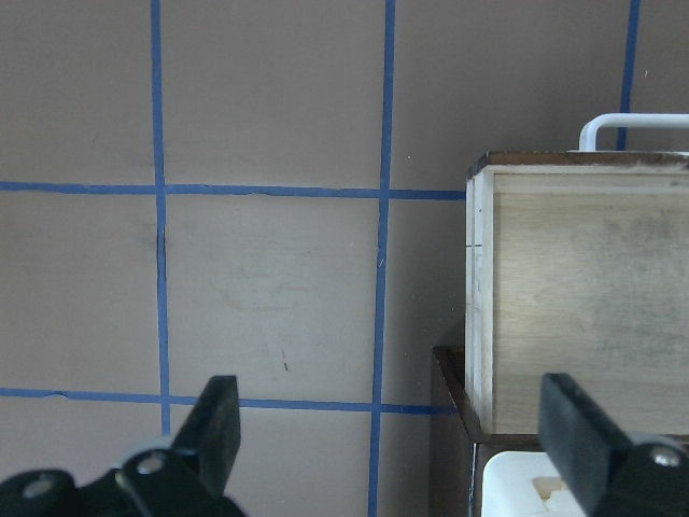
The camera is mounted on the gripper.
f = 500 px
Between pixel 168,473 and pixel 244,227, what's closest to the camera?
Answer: Pixel 168,473.
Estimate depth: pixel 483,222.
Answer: 14.9 in.
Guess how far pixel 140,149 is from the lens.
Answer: 20.8 in.
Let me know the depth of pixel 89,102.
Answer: 20.6 in.
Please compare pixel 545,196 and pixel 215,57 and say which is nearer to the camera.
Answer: Pixel 545,196.
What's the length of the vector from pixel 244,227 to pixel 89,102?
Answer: 8.1 in.
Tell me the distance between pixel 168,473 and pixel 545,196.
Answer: 15.1 in.
